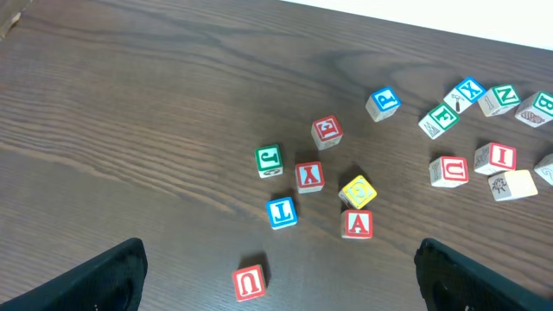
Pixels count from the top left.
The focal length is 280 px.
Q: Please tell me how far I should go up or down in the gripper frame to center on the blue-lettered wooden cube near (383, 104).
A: down 1.1 in
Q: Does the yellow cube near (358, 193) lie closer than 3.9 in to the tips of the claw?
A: no
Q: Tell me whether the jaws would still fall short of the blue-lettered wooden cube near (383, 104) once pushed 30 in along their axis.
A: no
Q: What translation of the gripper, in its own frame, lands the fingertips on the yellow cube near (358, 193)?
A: right 3.6 in, down 4.3 in, forward 8.0 in
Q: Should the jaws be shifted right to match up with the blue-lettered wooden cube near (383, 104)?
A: yes
